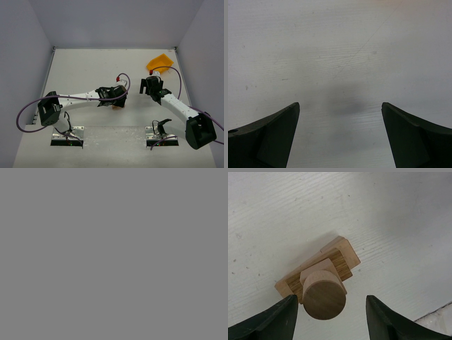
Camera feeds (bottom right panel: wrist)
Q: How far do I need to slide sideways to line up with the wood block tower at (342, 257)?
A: 1.1 cm to the right
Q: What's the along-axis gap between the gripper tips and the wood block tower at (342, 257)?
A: 5.8 cm
